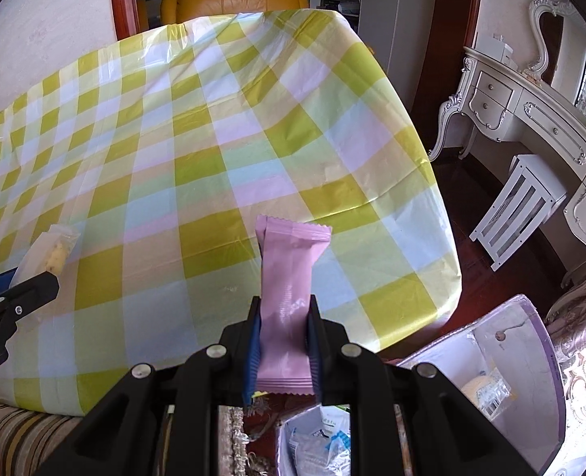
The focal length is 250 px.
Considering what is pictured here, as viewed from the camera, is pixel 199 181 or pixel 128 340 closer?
pixel 128 340

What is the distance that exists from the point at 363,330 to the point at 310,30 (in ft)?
1.11

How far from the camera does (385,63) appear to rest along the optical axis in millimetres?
1500

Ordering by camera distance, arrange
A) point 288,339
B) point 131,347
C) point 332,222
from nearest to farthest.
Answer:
point 288,339
point 131,347
point 332,222

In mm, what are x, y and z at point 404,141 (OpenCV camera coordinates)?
(99, -86, 194)

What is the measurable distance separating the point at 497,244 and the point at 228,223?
3.790 ft

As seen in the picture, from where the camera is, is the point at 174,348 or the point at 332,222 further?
the point at 332,222

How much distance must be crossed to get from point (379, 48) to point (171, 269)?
2.17 m

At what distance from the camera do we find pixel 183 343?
14.2 cm

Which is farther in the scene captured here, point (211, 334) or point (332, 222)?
point (332, 222)

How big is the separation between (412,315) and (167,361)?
0.17 m

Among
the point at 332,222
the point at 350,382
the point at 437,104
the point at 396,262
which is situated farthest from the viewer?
the point at 437,104

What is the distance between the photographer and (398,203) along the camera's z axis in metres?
0.21

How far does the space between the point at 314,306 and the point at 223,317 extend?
77mm

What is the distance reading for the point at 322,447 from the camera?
162 mm

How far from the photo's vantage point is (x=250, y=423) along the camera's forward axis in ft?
0.47

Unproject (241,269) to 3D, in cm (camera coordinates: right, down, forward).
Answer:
(-3.7, 2.3, 17.7)

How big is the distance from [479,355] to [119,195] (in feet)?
1.68

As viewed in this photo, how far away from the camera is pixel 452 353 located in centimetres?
26.0

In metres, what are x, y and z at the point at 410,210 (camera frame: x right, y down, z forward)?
(0.102, -0.024, 0.199)

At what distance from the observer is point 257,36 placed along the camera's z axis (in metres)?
0.34

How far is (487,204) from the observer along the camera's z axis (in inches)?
46.01

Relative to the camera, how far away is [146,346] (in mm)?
137
